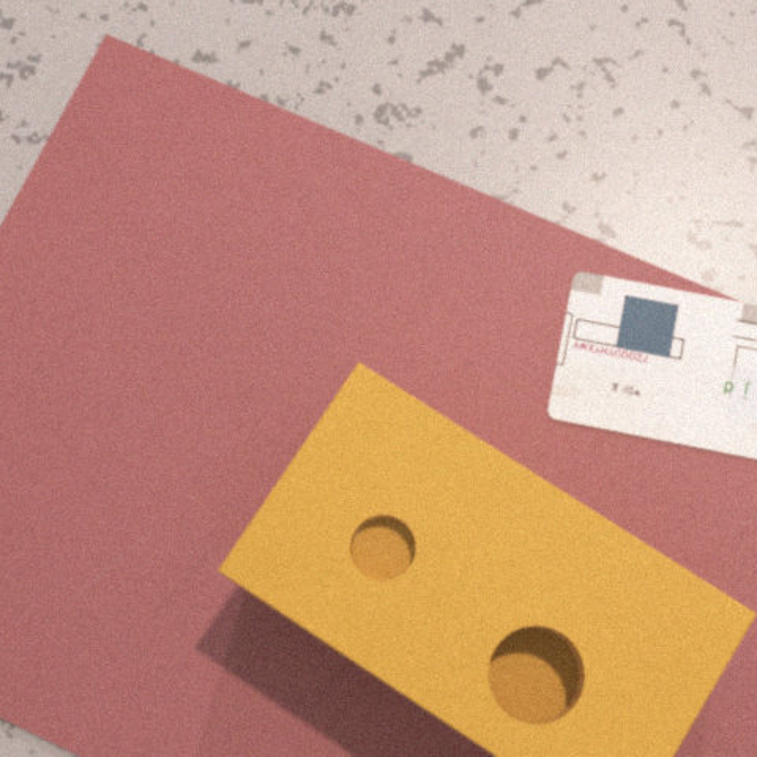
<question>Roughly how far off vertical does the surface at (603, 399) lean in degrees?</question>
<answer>90</answer>
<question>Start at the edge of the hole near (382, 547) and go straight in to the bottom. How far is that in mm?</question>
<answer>8</answer>
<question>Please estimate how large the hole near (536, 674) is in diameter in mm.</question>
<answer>28</answer>
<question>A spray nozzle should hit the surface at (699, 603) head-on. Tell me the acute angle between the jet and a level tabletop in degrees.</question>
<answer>90</answer>
